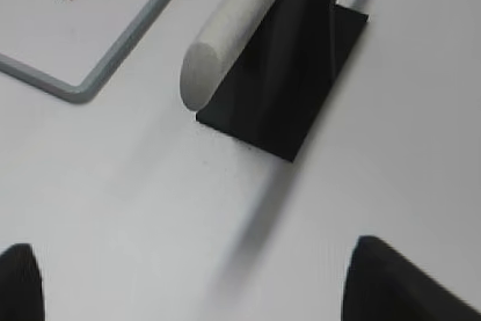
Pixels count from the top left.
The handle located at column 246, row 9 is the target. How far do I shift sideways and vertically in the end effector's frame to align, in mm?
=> Go 27 mm to the right and 30 mm up.
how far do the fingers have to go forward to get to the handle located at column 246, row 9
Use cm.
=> That'd be 16.9 cm.
